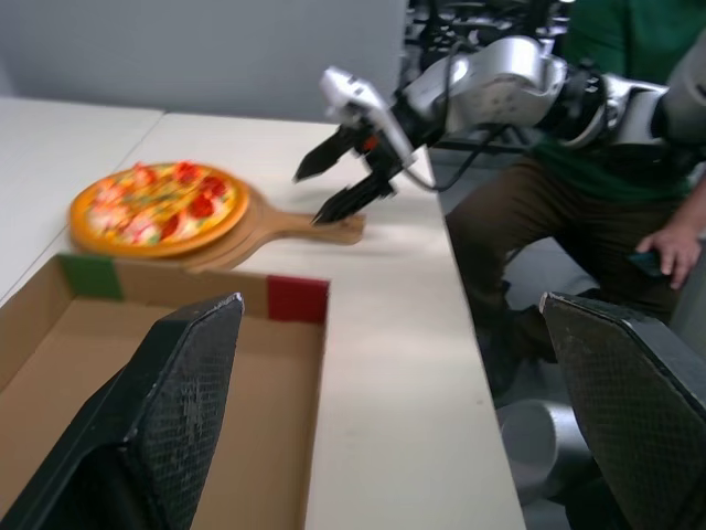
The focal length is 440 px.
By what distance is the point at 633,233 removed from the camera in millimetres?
892

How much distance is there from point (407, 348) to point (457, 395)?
0.052m

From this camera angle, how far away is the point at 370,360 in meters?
0.334

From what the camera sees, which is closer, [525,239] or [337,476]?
[337,476]

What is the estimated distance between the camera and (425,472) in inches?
10.72

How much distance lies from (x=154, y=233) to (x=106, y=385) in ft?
1.170

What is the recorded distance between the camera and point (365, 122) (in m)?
0.379

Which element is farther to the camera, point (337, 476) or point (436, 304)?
point (436, 304)

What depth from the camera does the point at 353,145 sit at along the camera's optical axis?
1.338ft

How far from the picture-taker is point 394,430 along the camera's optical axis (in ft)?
0.958

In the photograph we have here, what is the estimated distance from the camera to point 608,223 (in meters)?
0.906

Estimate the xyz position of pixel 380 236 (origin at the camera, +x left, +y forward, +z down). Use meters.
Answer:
(-0.025, 0.454, -0.031)

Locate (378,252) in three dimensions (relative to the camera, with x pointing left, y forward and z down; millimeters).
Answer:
(-22, 436, -14)

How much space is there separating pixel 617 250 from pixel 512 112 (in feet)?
2.210

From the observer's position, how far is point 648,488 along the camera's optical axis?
0.067 metres

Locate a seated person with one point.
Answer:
(609, 175)

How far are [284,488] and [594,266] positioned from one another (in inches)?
35.79
